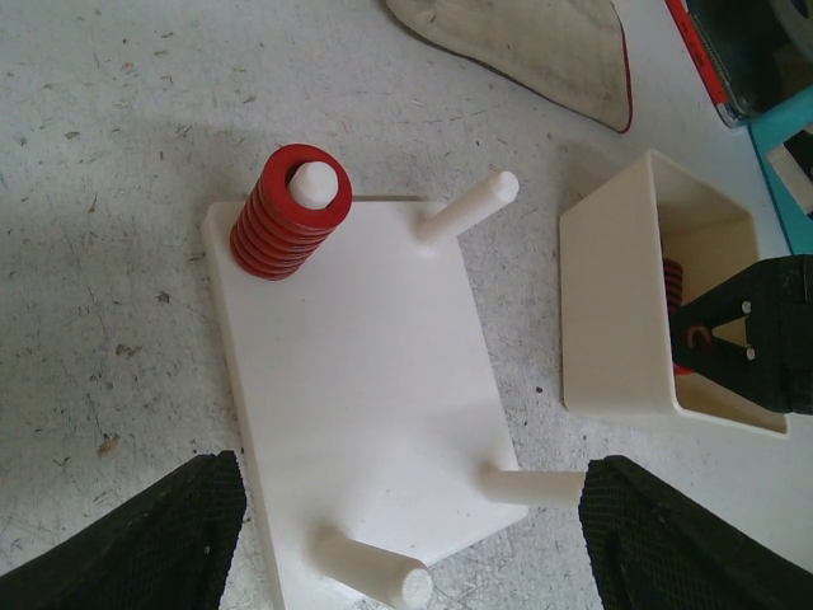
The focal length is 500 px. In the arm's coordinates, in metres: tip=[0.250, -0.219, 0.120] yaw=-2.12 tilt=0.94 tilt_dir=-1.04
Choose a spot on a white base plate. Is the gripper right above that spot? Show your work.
White base plate: at (371, 413)
Going straight down, the gripper lands at: (270, 487)
Gap right in the image ≈ 0.039 m
Gap up in the image ≈ 0.028 m
Image right, in the arm's axes = (cos(yaw), sin(yaw)) = (cos(-2.12), sin(-2.12)) = (-0.522, -0.853)
Image up, in the arm's axes = (-sin(yaw), cos(yaw)) = (0.853, -0.522)
Move = gap right * image right + gap up * image up = 0.039 * (-0.522, -0.853) + 0.028 * (0.853, -0.522) = (0.004, -0.048) m
Target = tip + move = (0.250, -0.219) + (0.004, -0.048) = (0.254, -0.267) m
Length of the move = sqrt(0.004^2 + (-0.048)^2) = 0.048 m
Lined up (within 0.02 m)? 0.048 >= 0.02, so no
